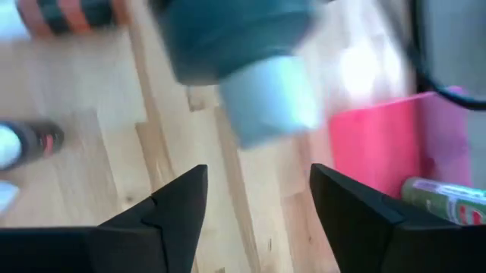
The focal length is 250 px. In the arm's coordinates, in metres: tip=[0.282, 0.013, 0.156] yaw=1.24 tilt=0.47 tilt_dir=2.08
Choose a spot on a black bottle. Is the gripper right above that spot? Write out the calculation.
Black bottle: pixel (31, 139)
Spot straight below the gripper: (200, 149)
Error right in the image ≈ -0.123 m
Error up in the image ≈ 0.014 m
Image right, in the arm's axes = (cos(yaw), sin(yaw)) = (cos(1.24), sin(1.24)) = (0.325, 0.946)
Image up, in the arm's axes = (-sin(yaw), cos(yaw)) = (-0.946, 0.325)
Move = error right × image right + error up × image up = -0.123 × (0.325, 0.946) + 0.014 × (-0.946, 0.325) = (-0.053, -0.112) m
Goal = tip + move = (0.282, 0.013) + (-0.053, -0.112) = (0.229, -0.099) m
Length of the move = √((-0.053)² + (-0.112)²) = 0.124 m
Lined up (within 0.02 m)? 0.124 ≥ 0.02, so no
